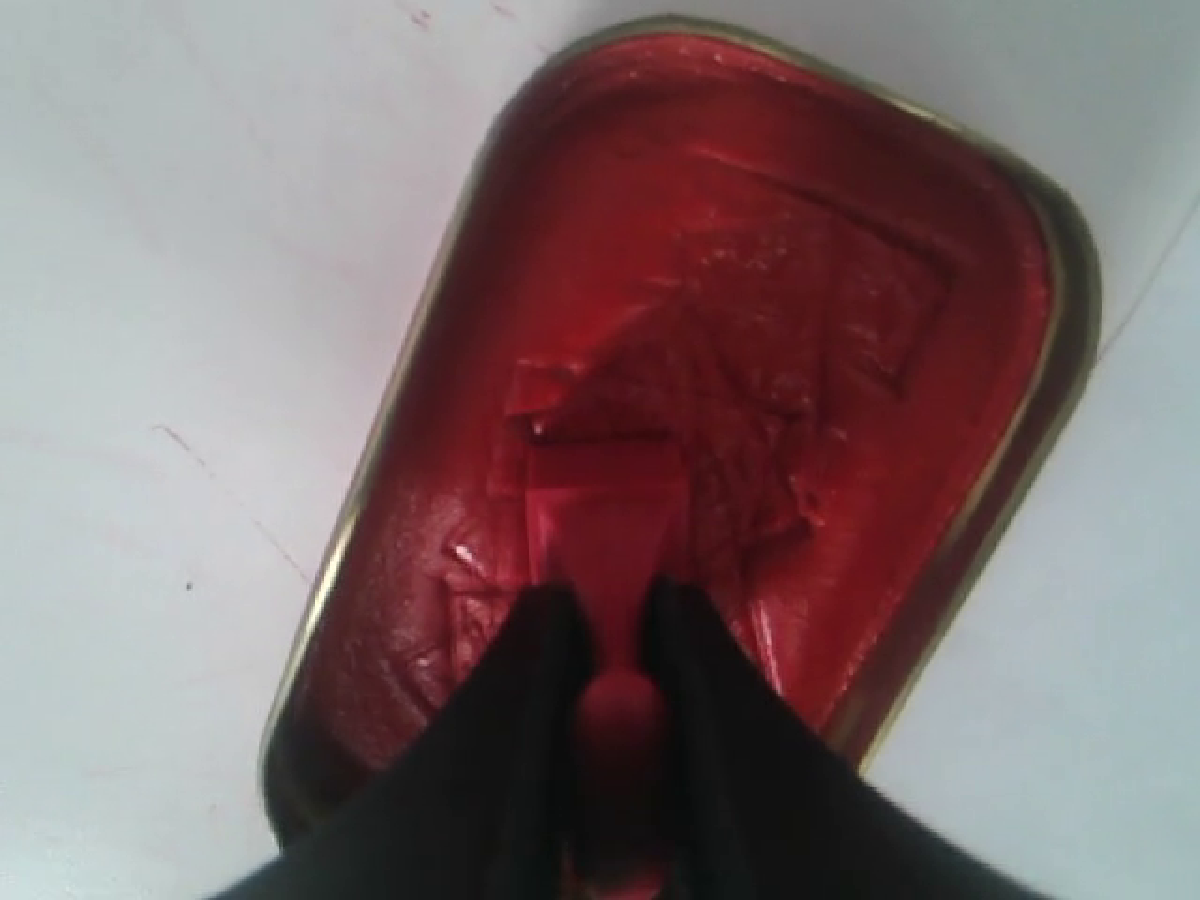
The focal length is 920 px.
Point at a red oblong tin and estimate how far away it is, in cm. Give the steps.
Pixel: (713, 375)
Edge pixels: (386, 388), (957, 606)
Apparent size = √((957 - 386)² + (606 - 388)²) = 611 px
Actual size ≈ 9.3 cm
Distance from the camera = focal length × actual size / apparent size = 920 × 9.3 / 611 = 14.0 cm
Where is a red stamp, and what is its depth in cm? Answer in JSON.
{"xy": [599, 525], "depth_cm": 11.5}
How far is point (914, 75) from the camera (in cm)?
12.7
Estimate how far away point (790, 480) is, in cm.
13.4
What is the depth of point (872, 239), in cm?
12.3
